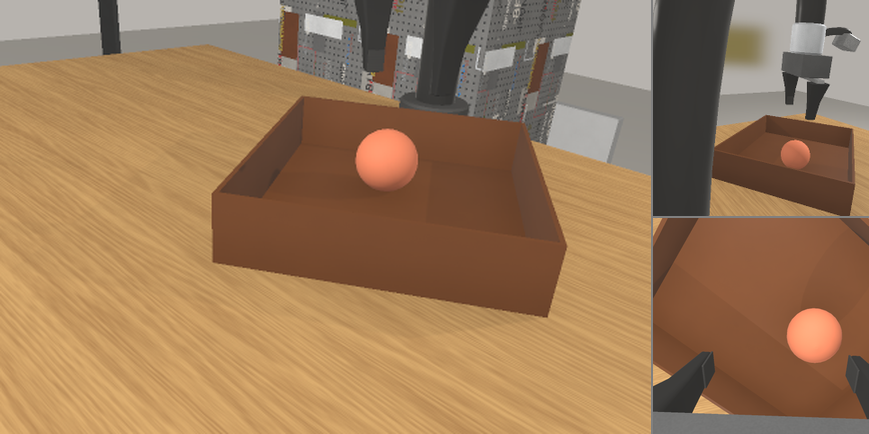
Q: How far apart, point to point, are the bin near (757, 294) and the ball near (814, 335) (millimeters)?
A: Close to 84mm.
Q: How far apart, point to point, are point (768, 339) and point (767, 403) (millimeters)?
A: Close to 94mm.
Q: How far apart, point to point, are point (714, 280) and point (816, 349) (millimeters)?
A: Close to 134mm.
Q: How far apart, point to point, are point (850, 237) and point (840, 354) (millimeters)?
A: Close to 129mm.
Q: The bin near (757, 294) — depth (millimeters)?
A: Maybe 237mm.
